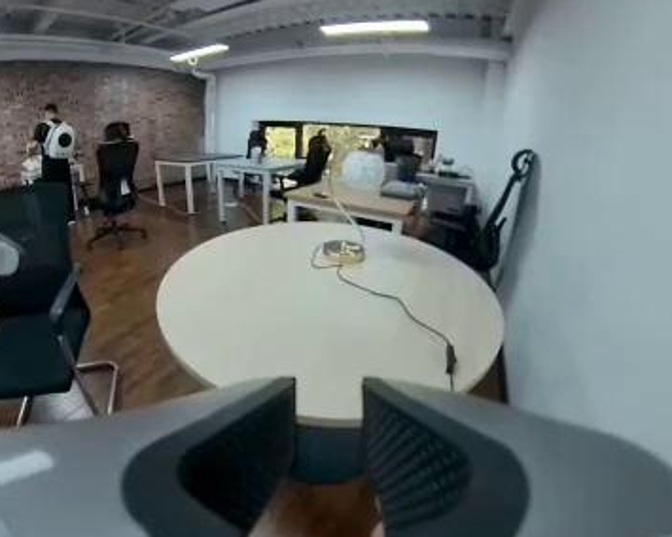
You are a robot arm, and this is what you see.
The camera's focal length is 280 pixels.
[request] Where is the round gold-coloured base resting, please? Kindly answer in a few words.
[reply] On the round table
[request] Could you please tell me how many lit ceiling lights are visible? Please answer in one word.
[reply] Two
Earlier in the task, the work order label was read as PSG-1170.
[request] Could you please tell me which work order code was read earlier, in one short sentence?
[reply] The work order code was PSG-1170.
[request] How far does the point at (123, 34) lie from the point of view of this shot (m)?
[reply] 2.47 m
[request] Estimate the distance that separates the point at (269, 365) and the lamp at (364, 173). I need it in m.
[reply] 0.54 m
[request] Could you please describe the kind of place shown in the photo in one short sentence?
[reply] It is an office with desks, chairs and a brick wall.
